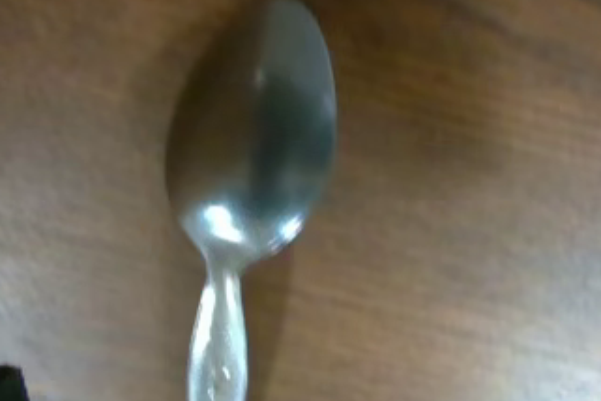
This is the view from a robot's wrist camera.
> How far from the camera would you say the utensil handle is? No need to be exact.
approximately 12 cm
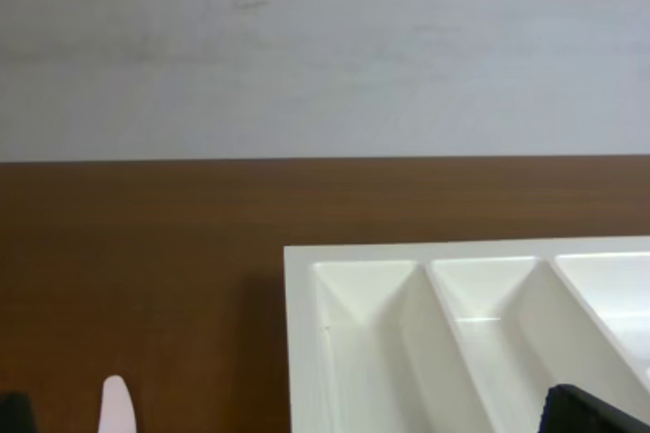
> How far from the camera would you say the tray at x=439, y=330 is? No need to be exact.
approximately 31 cm
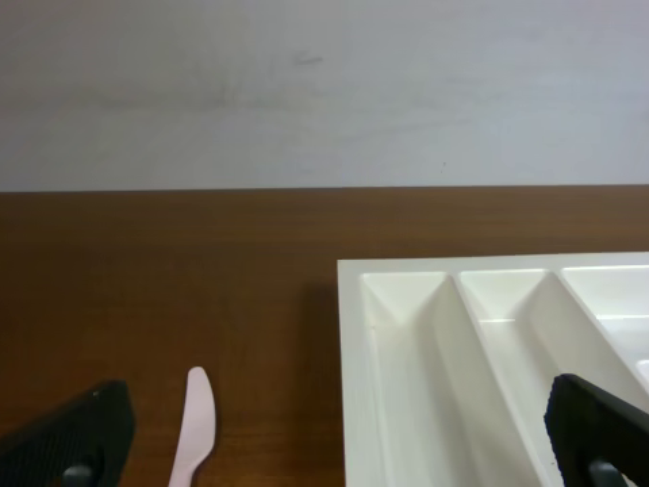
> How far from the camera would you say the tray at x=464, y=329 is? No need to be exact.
approximately 31 cm
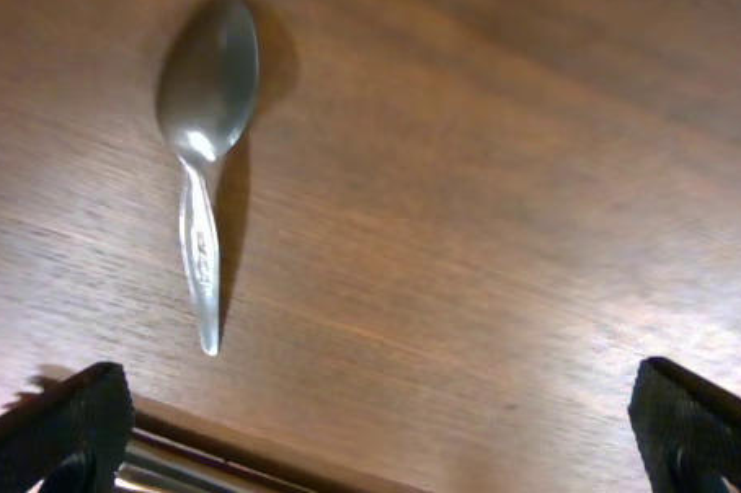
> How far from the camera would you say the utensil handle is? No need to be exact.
approximately 17 cm
